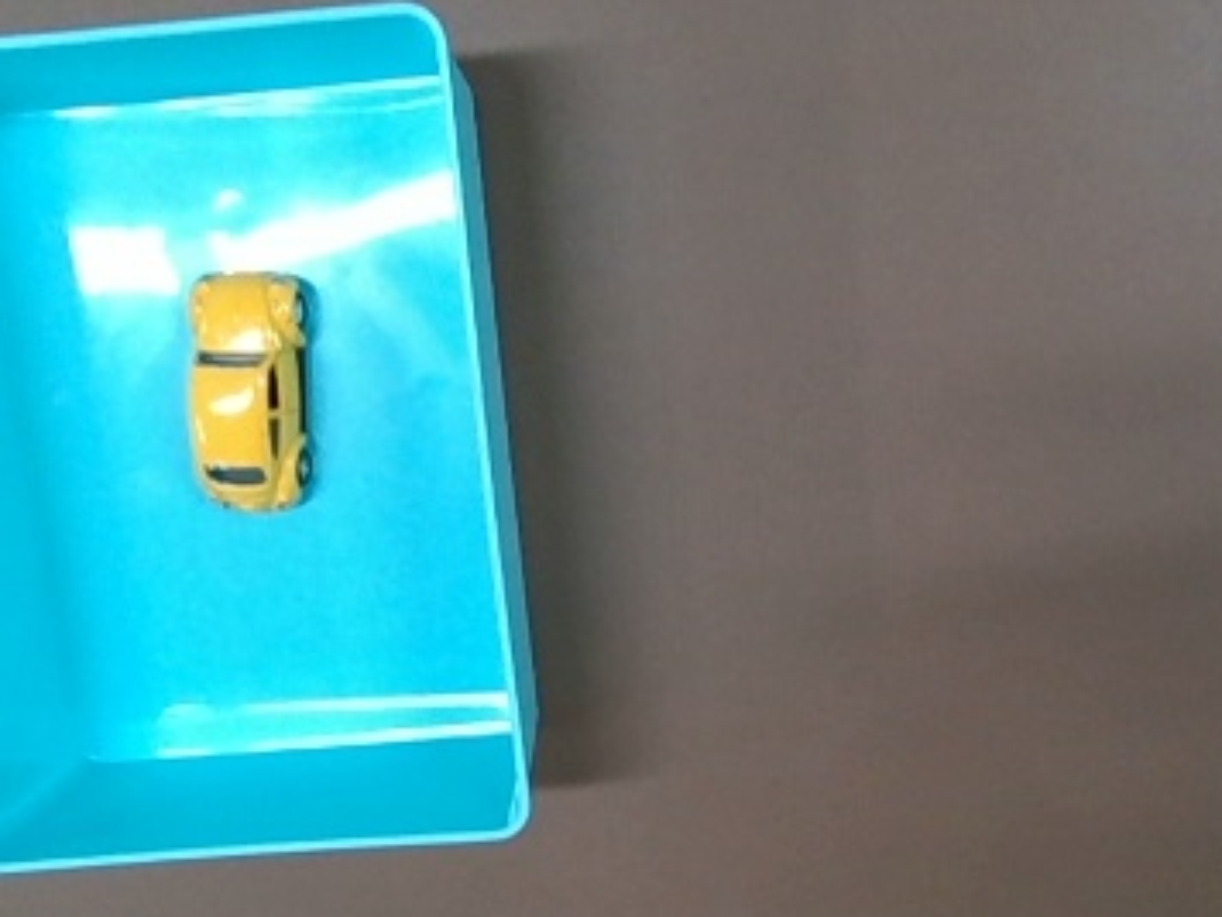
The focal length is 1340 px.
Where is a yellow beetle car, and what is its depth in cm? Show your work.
Location: (241, 389)
Opposite edges: (248, 273), (248, 510)
Size in pixels = 510 - 273 = 237 px
Real size ≈ 10.3 cm
Distance from the camera = focal length × real size / size in pixels = 1340 × 10.3 / 237 = 58.2 cm
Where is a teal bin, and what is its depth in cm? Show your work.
Location: (499, 458)
Opposite edges: (128, 29), (207, 856)
Size in pixels = √((207 - 128)² + (856 - 29)²) = 831 px
Real size ≈ 32.5 cm
Distance from the camera = focal length × real size / size in pixels = 1340 × 32.5 / 831 = 52.4 cm
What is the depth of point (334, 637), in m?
0.627
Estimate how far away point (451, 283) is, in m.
0.594
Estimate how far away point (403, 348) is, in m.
0.600
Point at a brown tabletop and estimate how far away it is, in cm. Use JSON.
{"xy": [1161, 403], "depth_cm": 60.7}
